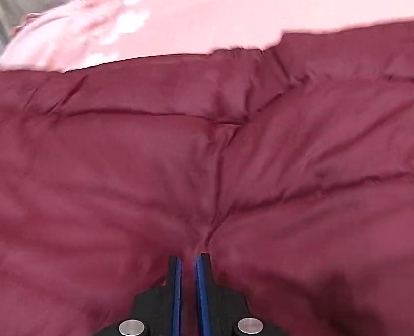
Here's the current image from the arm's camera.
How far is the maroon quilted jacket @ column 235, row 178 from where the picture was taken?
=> 15.6 cm from the camera.
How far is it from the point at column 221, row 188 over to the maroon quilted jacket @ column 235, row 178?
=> Somewhere around 0.9 cm.
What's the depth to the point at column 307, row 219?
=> 13.0 cm from the camera.
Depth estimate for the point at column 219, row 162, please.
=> It's roughly 16.6 cm from the lens.
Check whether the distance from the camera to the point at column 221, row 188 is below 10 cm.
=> No.
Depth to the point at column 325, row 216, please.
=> 12.6 cm or so.
